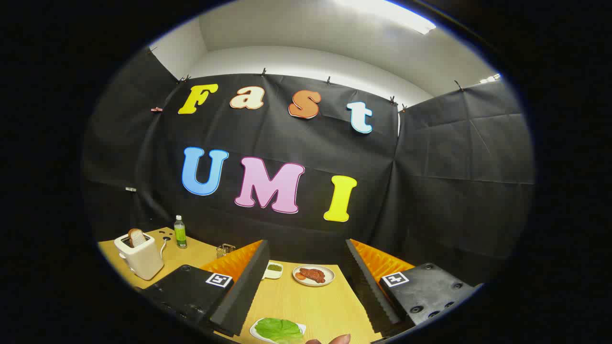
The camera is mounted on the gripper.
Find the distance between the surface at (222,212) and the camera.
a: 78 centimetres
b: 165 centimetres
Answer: a
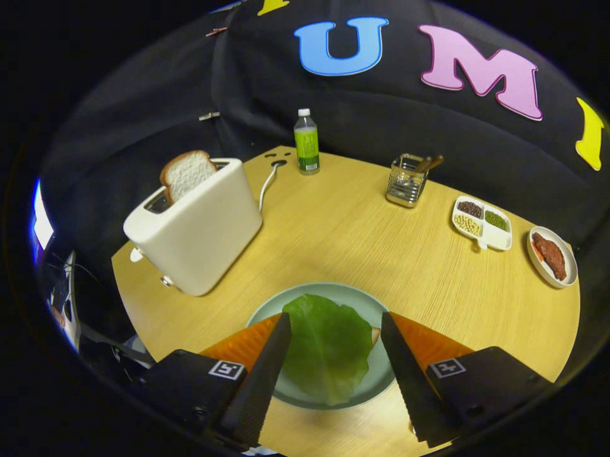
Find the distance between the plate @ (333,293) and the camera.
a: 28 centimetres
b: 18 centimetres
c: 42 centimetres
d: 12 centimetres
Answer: a
